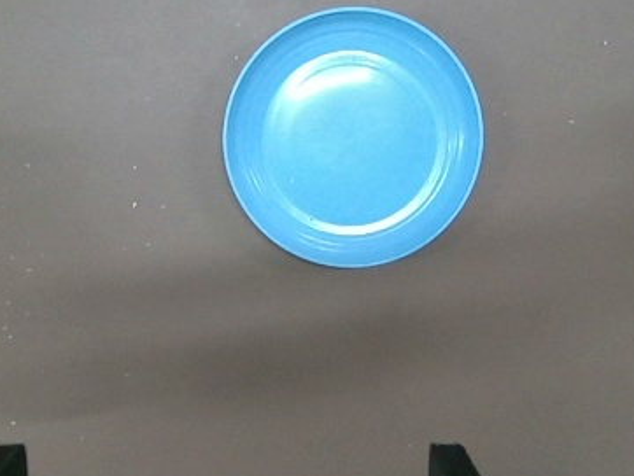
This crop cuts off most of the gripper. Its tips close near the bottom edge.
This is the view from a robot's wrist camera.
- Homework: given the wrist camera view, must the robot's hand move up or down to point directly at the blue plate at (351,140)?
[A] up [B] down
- A
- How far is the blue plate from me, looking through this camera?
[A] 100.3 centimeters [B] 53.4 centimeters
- B
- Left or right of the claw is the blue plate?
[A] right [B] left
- A
